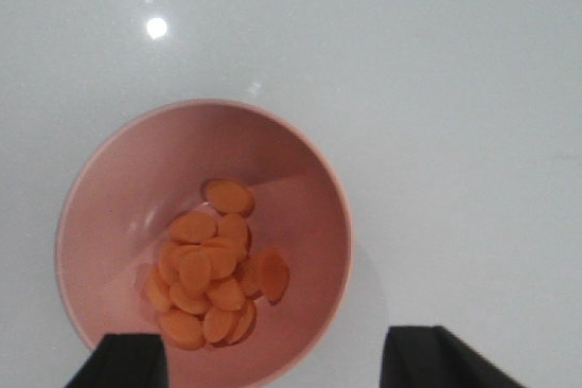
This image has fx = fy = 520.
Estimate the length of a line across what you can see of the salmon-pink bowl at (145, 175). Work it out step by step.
Physical span ≈ 13.8 cm
Edges: (81, 172), (332, 318)
Apparent span = √((332 - 81)² + (318 - 172)²) = 290 px
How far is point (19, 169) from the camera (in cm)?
31.5
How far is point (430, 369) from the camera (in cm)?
9.6
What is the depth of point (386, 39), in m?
0.31
